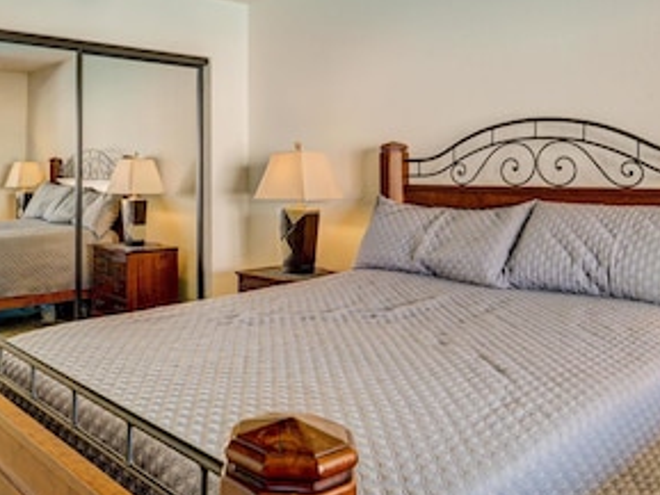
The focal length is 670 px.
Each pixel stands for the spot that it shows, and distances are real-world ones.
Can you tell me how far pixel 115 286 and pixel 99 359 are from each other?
8.02ft

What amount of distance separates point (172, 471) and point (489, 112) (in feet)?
8.90

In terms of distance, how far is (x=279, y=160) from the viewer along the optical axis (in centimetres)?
394

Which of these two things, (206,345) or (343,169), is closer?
(206,345)

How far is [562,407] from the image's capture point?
1.52 m

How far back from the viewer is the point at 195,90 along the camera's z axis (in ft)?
14.8

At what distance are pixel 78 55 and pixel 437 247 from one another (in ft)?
7.88

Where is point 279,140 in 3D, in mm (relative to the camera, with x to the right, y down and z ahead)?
(-362, -760, 4570)

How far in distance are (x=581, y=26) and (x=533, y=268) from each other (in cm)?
120

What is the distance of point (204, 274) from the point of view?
4604 millimetres

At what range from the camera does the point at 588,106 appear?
3.12 metres

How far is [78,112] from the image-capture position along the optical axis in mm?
3827

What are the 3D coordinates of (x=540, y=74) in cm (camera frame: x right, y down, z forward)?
(100, -85, 326)

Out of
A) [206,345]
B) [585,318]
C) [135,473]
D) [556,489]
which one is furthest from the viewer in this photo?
[585,318]

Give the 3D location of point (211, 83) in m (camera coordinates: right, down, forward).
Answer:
(-0.84, -1.16, 4.53)

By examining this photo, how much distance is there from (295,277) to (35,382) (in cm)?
222

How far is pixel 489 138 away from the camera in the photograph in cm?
346

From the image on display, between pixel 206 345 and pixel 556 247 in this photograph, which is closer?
pixel 206 345

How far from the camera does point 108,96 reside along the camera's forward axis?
3970 millimetres

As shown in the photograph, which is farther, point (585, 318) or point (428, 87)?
point (428, 87)

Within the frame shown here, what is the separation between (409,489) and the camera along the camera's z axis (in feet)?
3.72

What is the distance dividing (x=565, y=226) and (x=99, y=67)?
2809mm

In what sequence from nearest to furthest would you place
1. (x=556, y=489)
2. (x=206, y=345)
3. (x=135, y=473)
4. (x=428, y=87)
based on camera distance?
1. (x=135, y=473)
2. (x=556, y=489)
3. (x=206, y=345)
4. (x=428, y=87)
